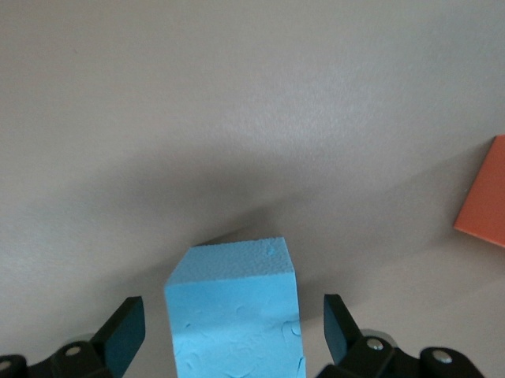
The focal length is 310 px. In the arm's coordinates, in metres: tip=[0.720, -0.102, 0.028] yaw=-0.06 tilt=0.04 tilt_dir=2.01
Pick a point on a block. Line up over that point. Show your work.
Block: at (230, 293)
Where the gripper would land: (234, 301)
Offset right in the image ≈ 0.000 m
Offset up in the image ≈ 0.015 m
Image right, in the arm's axes = (cos(yaw), sin(yaw)) = (cos(-0.06), sin(-0.06)) = (0.998, -0.060)
Image up, in the arm's axes = (-sin(yaw), cos(yaw)) = (0.060, 0.998)
Move = offset right × image right + offset up × image up = 0.000 × (0.998, -0.060) + 0.015 × (0.060, 0.998) = (0.001, 0.015) m
Goal = tip + move = (0.720, -0.102) + (0.001, 0.015) = (0.721, -0.087) m
Distance to move = √(0.001² + 0.015²) = 0.015 m
Lined up to begin with (within 0.02 m)? 0.015 < 0.02, so yes
